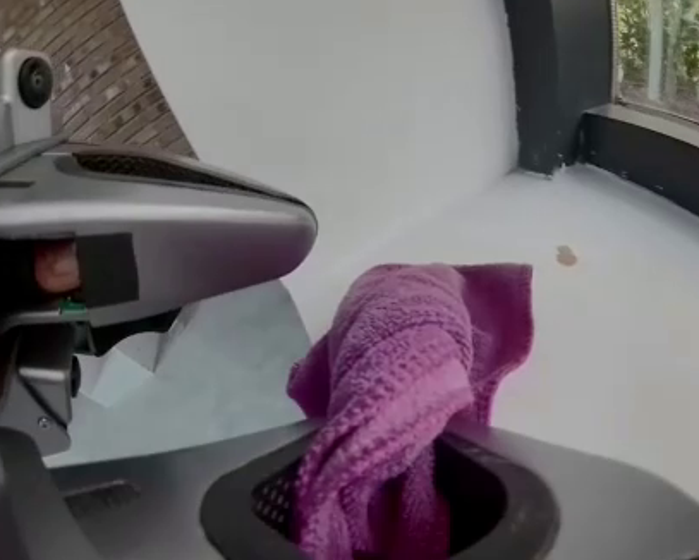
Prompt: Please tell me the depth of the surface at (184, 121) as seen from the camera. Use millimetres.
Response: 123 millimeters, roughly.

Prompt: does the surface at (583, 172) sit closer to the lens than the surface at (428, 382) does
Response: no

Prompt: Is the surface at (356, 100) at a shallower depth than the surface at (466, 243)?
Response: yes

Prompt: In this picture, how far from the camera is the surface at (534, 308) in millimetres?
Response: Approximately 118 millimeters.

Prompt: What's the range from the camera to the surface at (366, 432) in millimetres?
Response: About 67 millimeters.

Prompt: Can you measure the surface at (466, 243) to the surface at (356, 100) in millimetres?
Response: 122 millimeters

